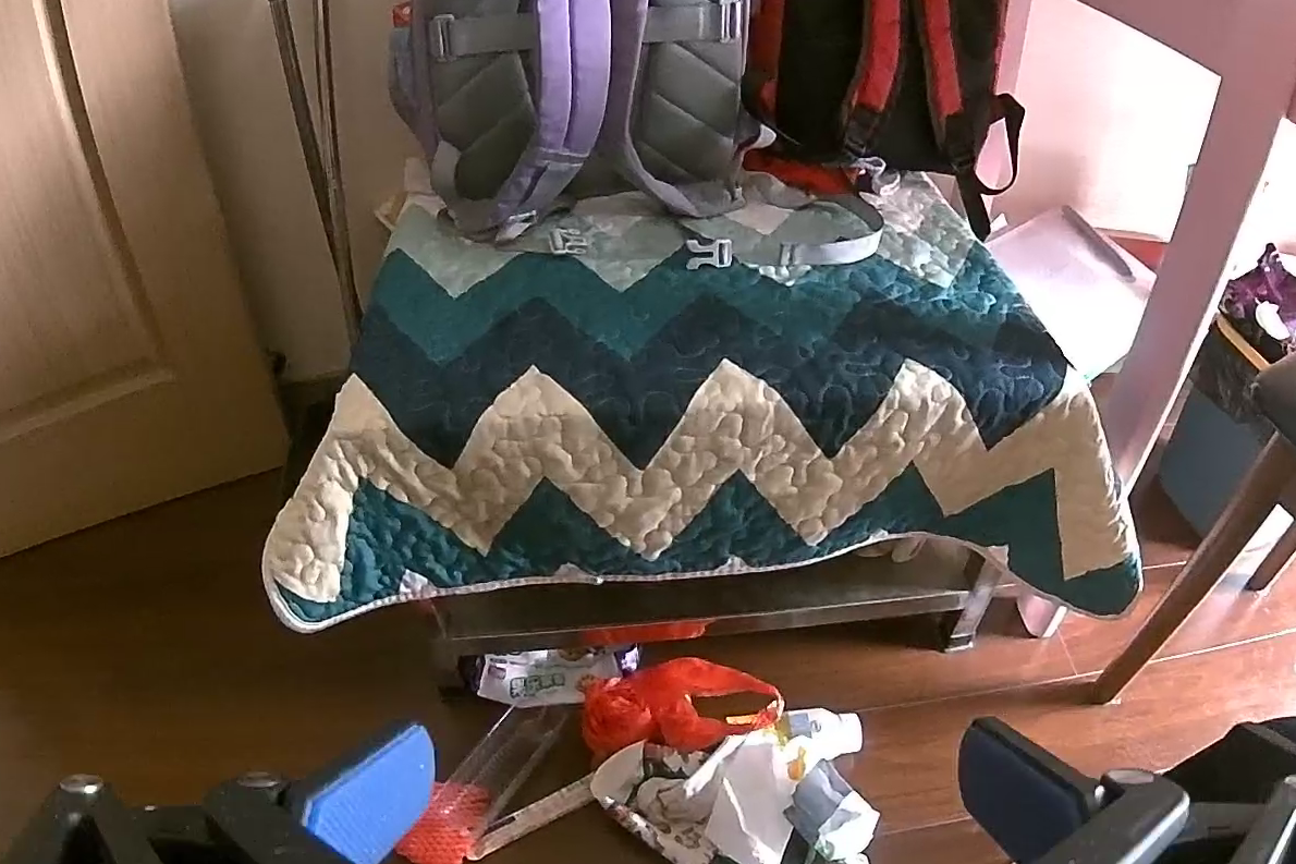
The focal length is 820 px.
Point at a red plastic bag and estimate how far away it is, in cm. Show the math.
Position in the image: (649, 703)
Edges: (582, 717), (779, 693)
Span in pixels = √((779 - 582)² + (717 - 693)²) = 198 px
True span ≈ 19.5 cm
Distance from the camera = focal length × true span / span in pixels = 820 × 19.5 / 198 = 80.8 cm
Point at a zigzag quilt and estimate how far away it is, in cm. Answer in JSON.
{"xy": [607, 408], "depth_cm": 57.8}
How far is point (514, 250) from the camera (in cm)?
72.2
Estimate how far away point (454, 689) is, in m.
0.851
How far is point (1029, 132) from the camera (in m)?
0.933
